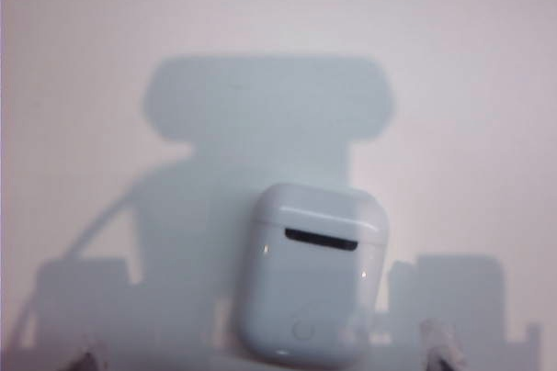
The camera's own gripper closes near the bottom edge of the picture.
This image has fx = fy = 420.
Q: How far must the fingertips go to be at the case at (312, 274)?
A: 3.4 centimeters, roughly.
